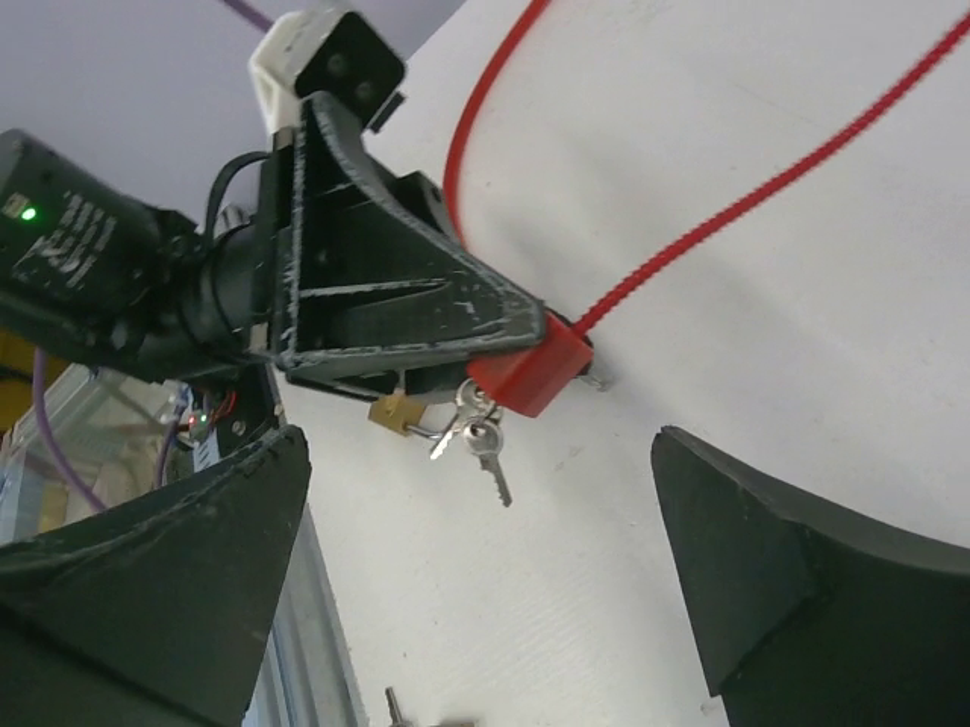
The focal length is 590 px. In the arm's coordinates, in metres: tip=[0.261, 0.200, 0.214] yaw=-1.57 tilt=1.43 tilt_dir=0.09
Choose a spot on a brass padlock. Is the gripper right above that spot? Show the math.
Brass padlock: pixel (396, 412)
Where the gripper would land: (695, 570)
Error right in the picture: about -0.190 m
Error up in the picture: about 0.129 m
Picture right, in the arm's axes = (cos(yaw), sin(yaw)) = (cos(-1.57), sin(-1.57)) = (0.001, -1.000)
Picture up, in the arm's axes = (-sin(yaw), cos(yaw)) = (1.000, 0.001)
Move = error right * picture right + error up * picture up = -0.190 * (0.001, -1.000) + 0.129 * (1.000, 0.001) = (0.129, 0.190) m
Target = tip + move = (0.261, 0.200) + (0.129, 0.190) = (0.390, 0.390) m
Distance to move = sqrt(0.129^2 + 0.190^2) = 0.230 m
Lined up (within 0.02 m)? 0.230 >= 0.02, so no
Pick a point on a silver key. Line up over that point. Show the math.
Silver key: pixel (482, 438)
Where the gripper would land: (695, 570)
Error right in the picture: about -0.019 m
Error up in the picture: about 0.016 m
Picture right, in the arm's axes = (cos(yaw), sin(yaw)) = (cos(-1.57), sin(-1.57)) = (0.001, -1.000)
Picture up, in the arm's axes = (-sin(yaw), cos(yaw)) = (1.000, 0.001)
Move = error right * picture right + error up * picture up = -0.019 * (0.001, -1.000) + 0.016 * (1.000, 0.001) = (0.016, 0.019) m
Target = tip + move = (0.261, 0.200) + (0.016, 0.019) = (0.277, 0.219) m
Distance to move = sqrt(0.016^2 + 0.019^2) = 0.025 m
Lined up to begin with (within 0.02 m)? 0.025 >= 0.02, so no
